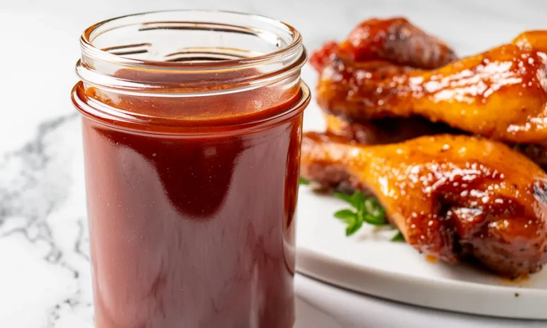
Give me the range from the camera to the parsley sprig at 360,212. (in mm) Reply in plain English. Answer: It's roughly 433 mm from the lens.
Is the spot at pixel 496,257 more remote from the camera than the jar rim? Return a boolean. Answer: True
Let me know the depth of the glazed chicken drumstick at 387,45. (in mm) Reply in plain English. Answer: Close to 493 mm.
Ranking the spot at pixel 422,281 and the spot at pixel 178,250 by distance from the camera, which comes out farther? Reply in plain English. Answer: It would be the spot at pixel 422,281.
